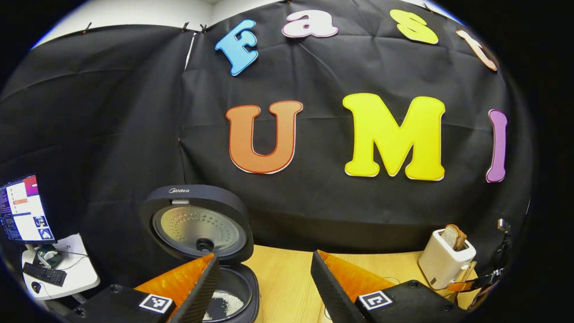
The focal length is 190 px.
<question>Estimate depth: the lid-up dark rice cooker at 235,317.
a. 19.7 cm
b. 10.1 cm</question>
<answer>a</answer>
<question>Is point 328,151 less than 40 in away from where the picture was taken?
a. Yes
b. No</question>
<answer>a</answer>
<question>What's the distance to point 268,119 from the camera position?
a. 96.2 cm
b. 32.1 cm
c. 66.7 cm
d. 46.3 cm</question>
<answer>c</answer>
